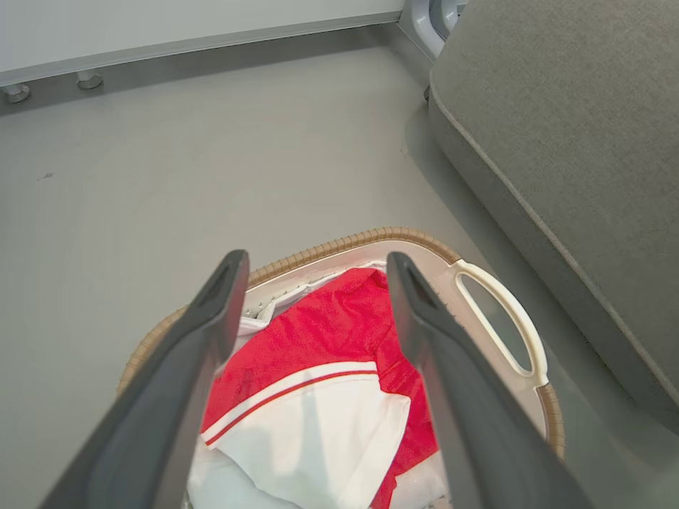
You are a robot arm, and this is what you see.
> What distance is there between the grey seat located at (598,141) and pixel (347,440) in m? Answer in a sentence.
I get 0.357 m.
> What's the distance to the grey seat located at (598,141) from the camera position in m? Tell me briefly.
About 0.341 m from the camera.
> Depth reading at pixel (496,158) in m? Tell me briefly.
0.445 m.
